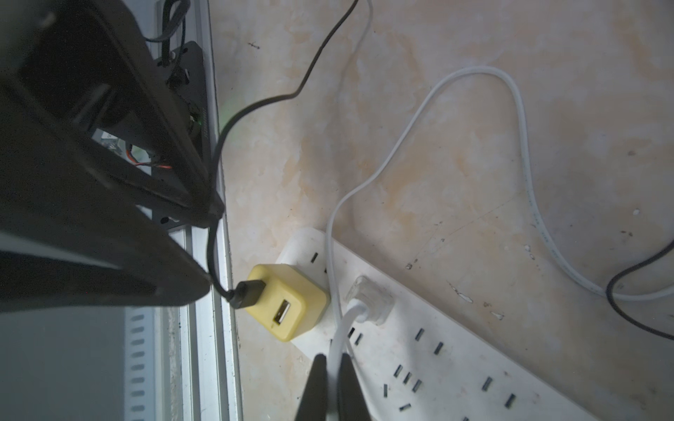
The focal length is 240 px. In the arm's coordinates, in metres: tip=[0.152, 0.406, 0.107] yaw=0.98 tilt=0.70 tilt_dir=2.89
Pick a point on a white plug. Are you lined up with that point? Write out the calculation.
White plug: pixel (370, 298)
Going straight down, the gripper lands at: (359, 324)
Error right in the picture ≈ 0.007 m
Error up in the picture ≈ 0.016 m
Picture right, in the arm's axes = (cos(yaw), sin(yaw)) = (cos(0.98), sin(0.98)) = (0.557, 0.830)
Picture up, in the arm's axes = (-sin(yaw), cos(yaw)) = (-0.830, 0.557)
Move = error right × picture right + error up × picture up = 0.007 × (0.557, 0.830) + 0.016 × (-0.830, 0.557) = (-0.009, 0.015) m
New position = tip + move = (0.152, 0.406) + (-0.009, 0.015) = (0.143, 0.421) m
Distance to move = √((-0.009)² + 0.015²) = 0.017 m
Lined up (within 0.02 m)? 0.017 < 0.02, so yes
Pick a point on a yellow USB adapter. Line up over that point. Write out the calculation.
Yellow USB adapter: pixel (287, 302)
Going straight down, the gripper lands at: (359, 324)
Error right in the picture ≈ -0.035 m
Error up in the picture ≈ 0.015 m
Picture right, in the arm's axes = (cos(yaw), sin(yaw)) = (cos(0.98), sin(0.98)) = (0.557, 0.830)
Picture up, in the arm's axes = (-sin(yaw), cos(yaw)) = (-0.830, 0.557)
Move = error right × picture right + error up × picture up = -0.035 × (0.557, 0.830) + 0.015 × (-0.830, 0.557) = (-0.032, -0.021) m
New position = tip + move = (0.152, 0.406) + (-0.032, -0.021) = (0.120, 0.385) m
Distance to move = √((-0.032)² + (-0.021)²) = 0.038 m
Already lined up (within 0.02 m)? 0.038 ≥ 0.02, so no
